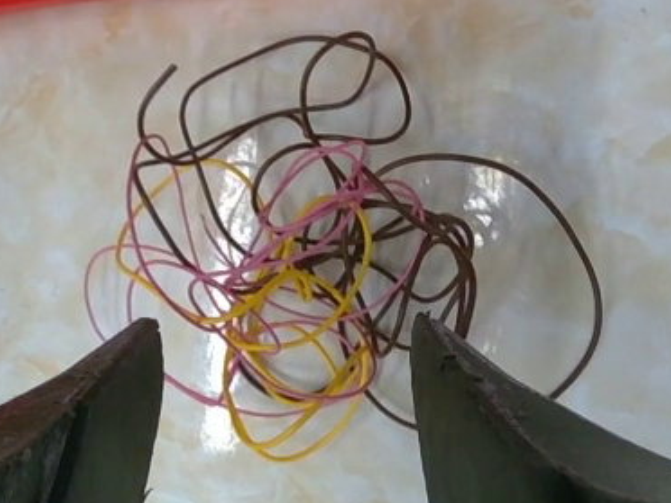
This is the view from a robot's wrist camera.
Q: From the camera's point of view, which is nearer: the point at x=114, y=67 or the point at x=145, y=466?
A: the point at x=145, y=466
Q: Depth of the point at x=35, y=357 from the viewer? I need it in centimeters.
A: ~29.2cm
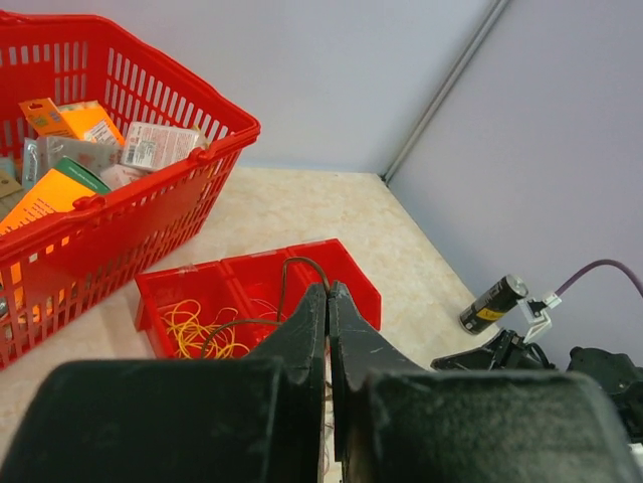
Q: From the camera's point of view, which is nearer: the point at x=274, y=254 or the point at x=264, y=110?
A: the point at x=274, y=254
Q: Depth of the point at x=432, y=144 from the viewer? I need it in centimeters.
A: ~108.4cm
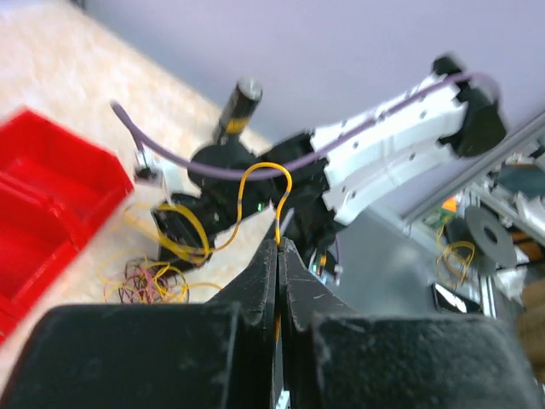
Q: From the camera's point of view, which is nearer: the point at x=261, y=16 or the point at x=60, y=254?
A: the point at x=60, y=254
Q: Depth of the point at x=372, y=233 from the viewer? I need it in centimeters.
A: ~80.3cm
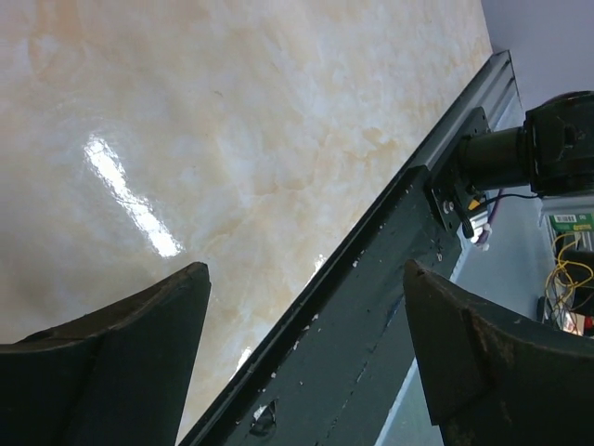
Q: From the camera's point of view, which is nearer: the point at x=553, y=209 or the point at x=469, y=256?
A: the point at x=469, y=256
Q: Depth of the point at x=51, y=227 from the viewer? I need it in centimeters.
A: ~13.6cm
